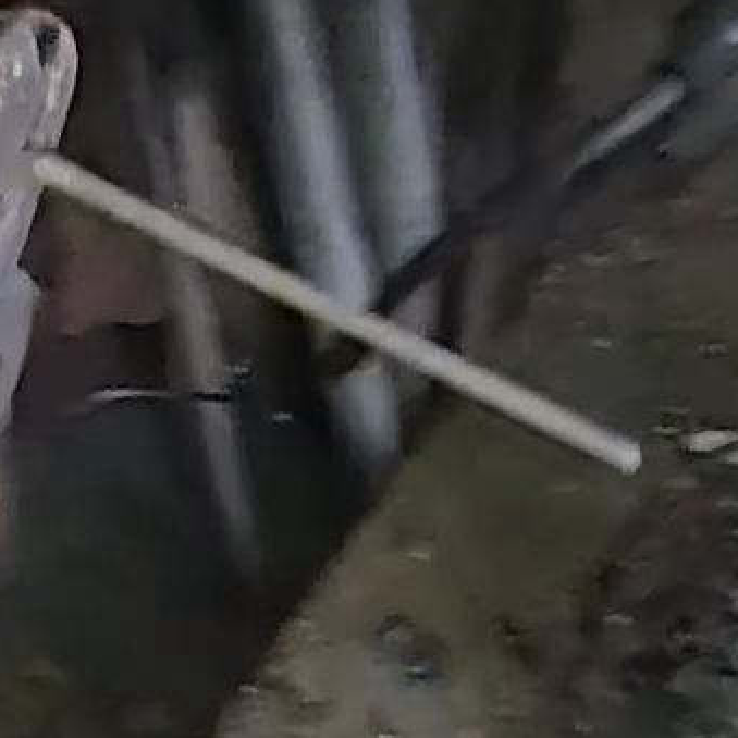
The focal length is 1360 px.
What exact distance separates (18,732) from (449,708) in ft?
3.475

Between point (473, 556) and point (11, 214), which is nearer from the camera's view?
point (11, 214)

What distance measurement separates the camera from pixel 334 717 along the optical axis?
0.419 metres

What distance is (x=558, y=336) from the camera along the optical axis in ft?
1.816

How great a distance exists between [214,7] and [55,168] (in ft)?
3.308

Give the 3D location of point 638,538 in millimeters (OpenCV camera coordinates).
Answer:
(92, 58, 474)

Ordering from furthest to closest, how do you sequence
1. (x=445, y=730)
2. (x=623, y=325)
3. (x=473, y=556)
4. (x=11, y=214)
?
(x=623, y=325)
(x=473, y=556)
(x=445, y=730)
(x=11, y=214)

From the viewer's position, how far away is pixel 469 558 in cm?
46.5

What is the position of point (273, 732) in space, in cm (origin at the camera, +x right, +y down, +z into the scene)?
(-2.9, 11.0, 41.1)

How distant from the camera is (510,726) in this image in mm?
426

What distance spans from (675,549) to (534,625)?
0.190ft

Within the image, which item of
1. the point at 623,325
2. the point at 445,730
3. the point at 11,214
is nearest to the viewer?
the point at 11,214

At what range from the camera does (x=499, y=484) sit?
0.485 m

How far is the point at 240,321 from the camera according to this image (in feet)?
5.350

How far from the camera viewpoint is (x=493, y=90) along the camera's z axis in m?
1.228

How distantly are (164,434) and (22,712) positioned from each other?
0.353 metres

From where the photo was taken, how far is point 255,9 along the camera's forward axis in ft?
3.913

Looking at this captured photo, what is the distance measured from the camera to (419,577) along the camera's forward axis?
457 mm

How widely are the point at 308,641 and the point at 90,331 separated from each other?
0.856m

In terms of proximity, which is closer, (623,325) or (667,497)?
(667,497)

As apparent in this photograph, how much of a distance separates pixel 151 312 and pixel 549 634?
0.796 meters

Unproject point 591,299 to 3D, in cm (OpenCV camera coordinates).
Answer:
(9.0, -2.9, 56.4)

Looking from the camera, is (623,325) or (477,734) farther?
(623,325)
